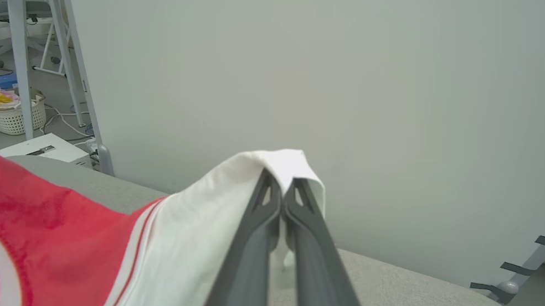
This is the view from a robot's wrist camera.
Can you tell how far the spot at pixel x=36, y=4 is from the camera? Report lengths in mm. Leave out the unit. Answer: 2055
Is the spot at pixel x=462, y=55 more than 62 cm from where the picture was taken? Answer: nope
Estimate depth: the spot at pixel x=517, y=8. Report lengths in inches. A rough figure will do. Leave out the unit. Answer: 15
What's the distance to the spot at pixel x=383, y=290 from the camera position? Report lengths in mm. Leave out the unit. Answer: 413
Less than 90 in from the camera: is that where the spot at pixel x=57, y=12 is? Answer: yep
